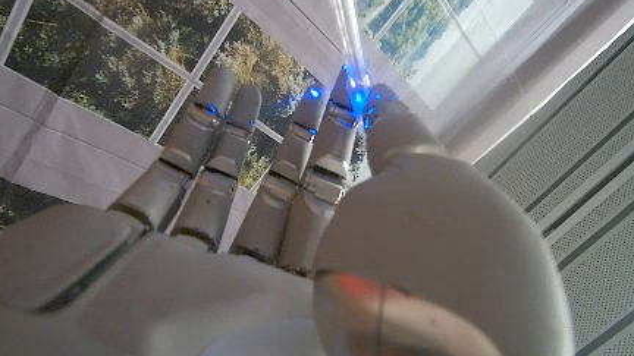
Q1. Point (121, 59) or point (241, 112): which one is farther away from the camera?
A1. point (121, 59)

Q2. What's farther from the viewpoint: point (270, 104) or point (534, 125)?
A2. point (534, 125)

Q3. Determine whether point (633, 113) is positioned at a distance of less than 2500 mm from the camera. (Y/N)
A3. Y

